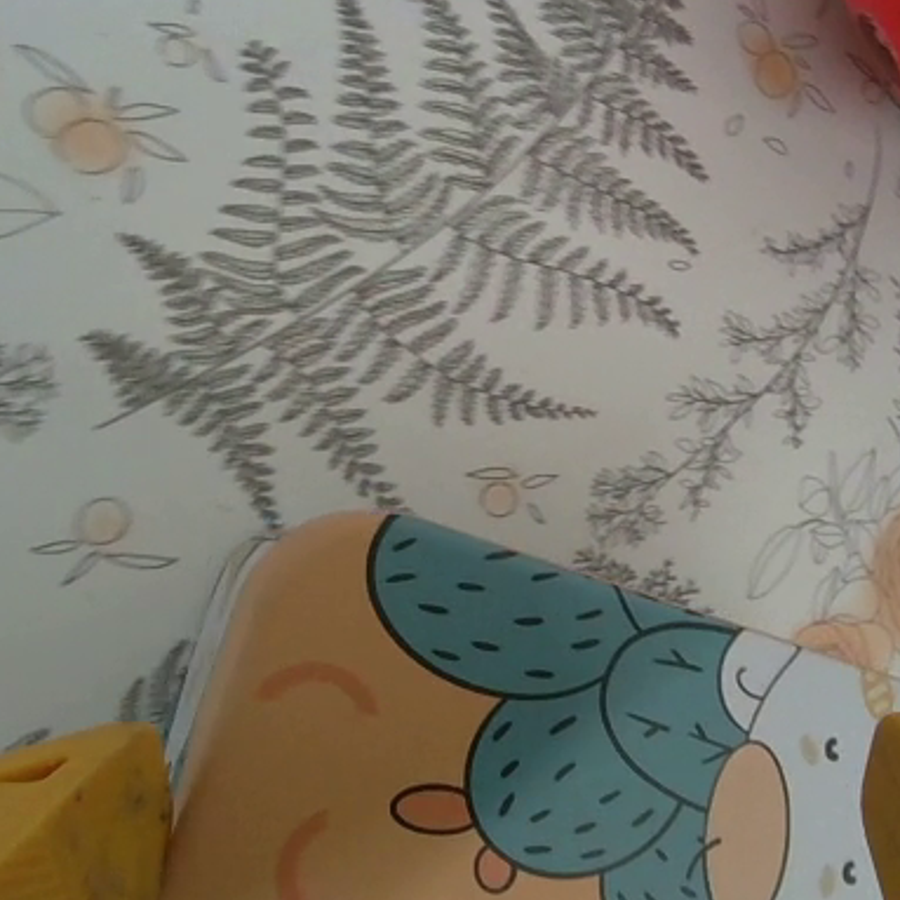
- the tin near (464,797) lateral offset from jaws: left 0.6 cm
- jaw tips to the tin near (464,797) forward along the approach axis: 0.7 cm
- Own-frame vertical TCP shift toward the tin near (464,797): down
